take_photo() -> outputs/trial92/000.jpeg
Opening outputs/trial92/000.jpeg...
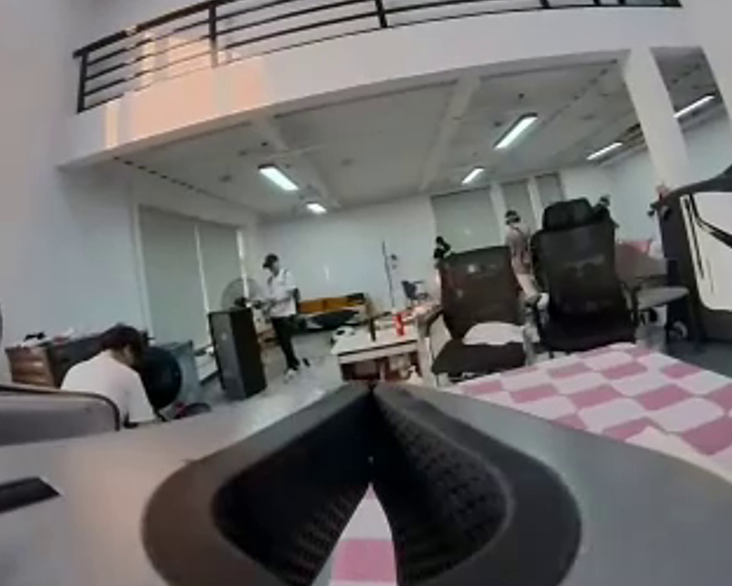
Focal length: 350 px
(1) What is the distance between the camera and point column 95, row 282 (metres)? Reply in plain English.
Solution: I'd say 3.06 m.
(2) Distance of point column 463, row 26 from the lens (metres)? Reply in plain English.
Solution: That's 2.19 m.
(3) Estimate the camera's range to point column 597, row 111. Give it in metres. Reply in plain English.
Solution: The camera is 3.77 m from point column 597, row 111.
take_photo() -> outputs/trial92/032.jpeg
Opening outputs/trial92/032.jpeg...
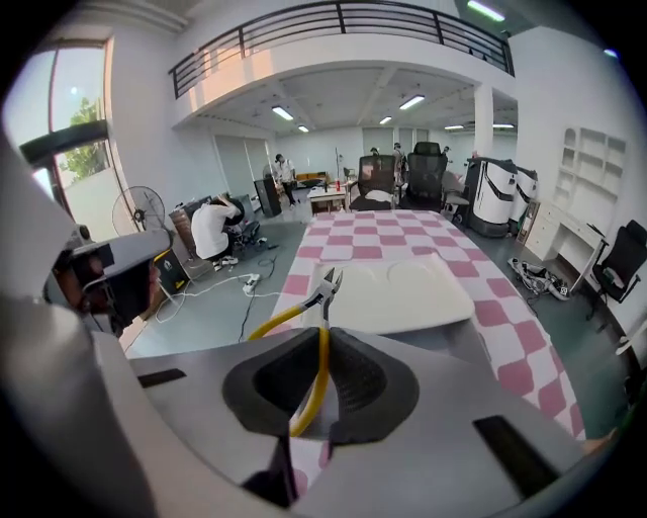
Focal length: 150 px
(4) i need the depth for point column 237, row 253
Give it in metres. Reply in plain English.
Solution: Close to 2.08 m.
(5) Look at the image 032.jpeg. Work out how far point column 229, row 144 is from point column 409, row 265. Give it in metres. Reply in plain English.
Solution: approx 5.17 m
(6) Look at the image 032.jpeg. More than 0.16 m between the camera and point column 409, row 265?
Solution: Yes.
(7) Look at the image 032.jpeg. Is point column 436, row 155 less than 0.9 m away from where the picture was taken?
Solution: No.
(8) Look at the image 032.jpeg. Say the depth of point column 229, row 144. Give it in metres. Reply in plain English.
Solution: Looks like 3.33 m.
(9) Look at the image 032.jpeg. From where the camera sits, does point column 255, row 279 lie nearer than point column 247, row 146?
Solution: Yes.
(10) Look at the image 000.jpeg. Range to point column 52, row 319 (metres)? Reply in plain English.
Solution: Roughly 2.53 m from the viewpoint.
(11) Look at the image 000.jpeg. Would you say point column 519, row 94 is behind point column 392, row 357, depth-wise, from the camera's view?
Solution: Yes.
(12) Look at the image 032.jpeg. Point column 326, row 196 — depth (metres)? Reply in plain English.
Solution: About 2.28 m.
